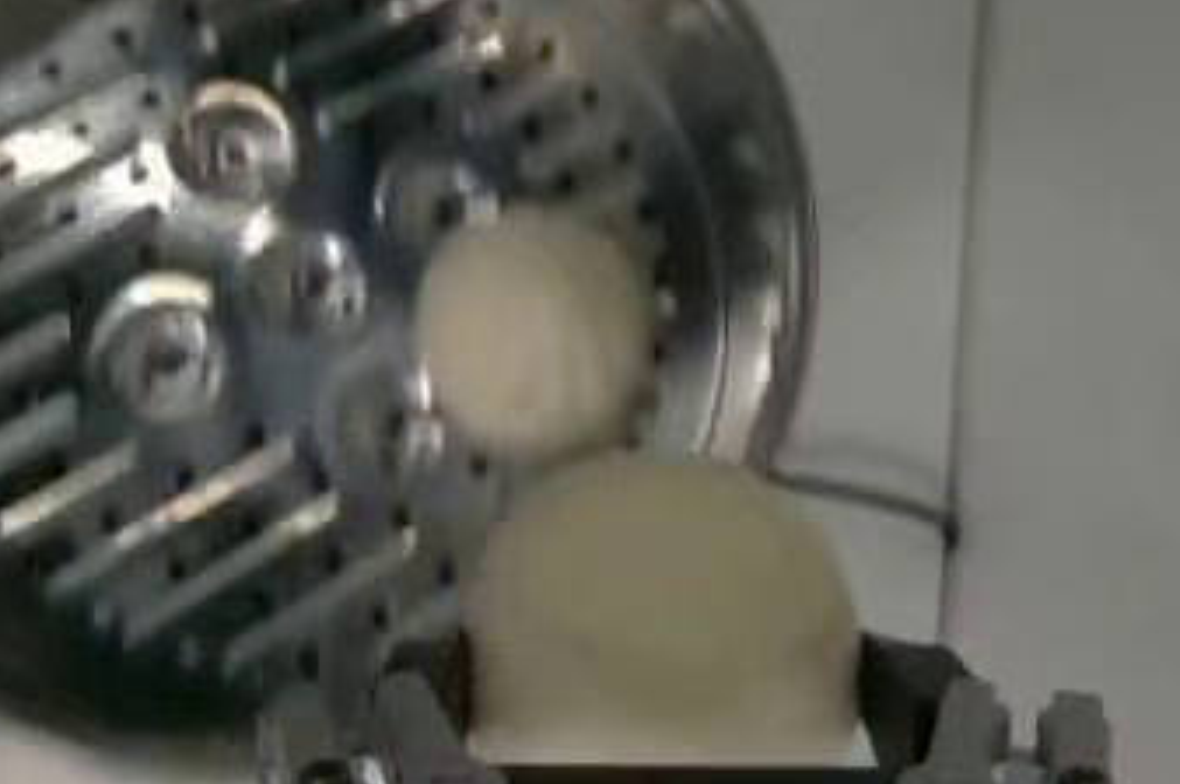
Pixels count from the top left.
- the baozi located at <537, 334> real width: 0.073 m
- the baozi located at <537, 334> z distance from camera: 0.351 m
